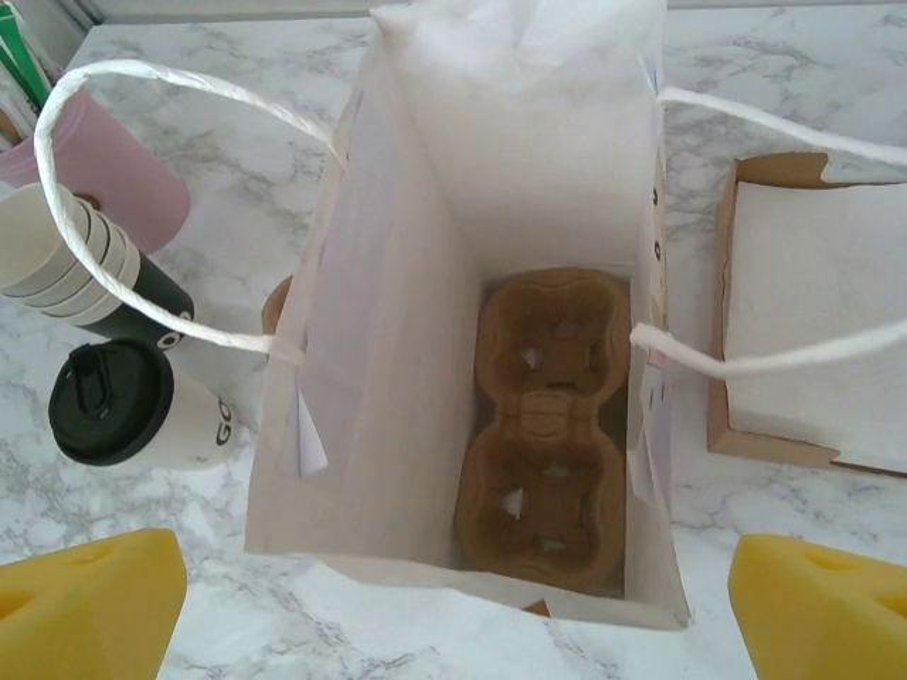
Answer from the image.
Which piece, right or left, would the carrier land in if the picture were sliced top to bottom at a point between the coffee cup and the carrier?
Right
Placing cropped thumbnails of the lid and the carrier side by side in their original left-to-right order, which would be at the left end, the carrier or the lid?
The lid
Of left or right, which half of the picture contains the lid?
Left
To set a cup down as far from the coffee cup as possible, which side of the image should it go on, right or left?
Right
